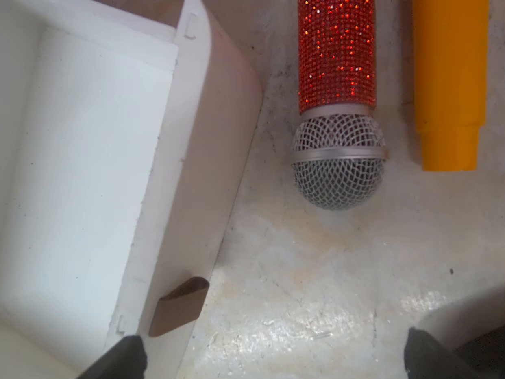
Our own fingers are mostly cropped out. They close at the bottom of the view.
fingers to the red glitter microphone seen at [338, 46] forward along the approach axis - 3.5 in
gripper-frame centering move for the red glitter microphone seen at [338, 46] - Right by 1.2 in and up by 3.6 in
